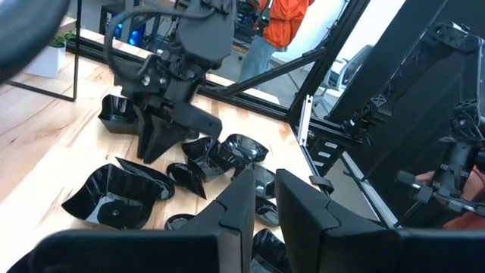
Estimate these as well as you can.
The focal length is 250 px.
What's the lateral misalignment of the square black dish at x=111, y=203 relative to the jaws?
Answer:
18.7 centimeters to the left
how far forward along the tool axis is the square black dish at x=111, y=203 relative to the finger tips
Answer:
17.8 centimeters
Seen from my wrist camera, is the square black dish at x=111, y=203 above or below my line, and how far?
Answer:
13.6 centimeters down
